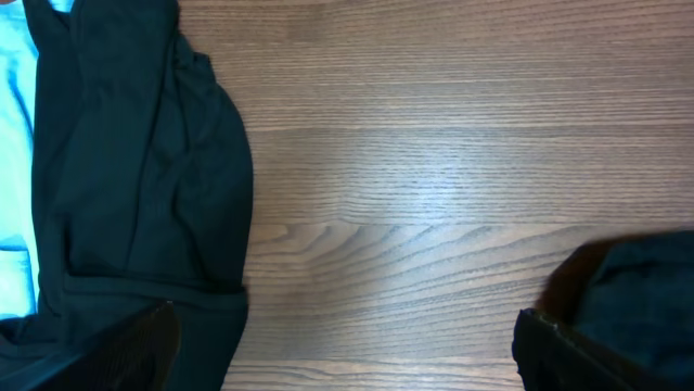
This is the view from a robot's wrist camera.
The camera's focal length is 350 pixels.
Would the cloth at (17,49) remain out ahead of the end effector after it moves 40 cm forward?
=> No.
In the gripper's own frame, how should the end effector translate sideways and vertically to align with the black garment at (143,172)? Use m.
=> Left by 0.171 m, down by 0.039 m.
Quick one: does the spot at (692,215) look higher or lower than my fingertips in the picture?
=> Higher.
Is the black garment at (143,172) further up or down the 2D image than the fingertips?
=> Up.
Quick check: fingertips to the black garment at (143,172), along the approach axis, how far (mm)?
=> 201 mm.
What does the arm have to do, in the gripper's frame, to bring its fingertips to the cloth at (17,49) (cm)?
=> Left by 30.1 cm, up by 5.2 cm, forward by 27.3 cm.
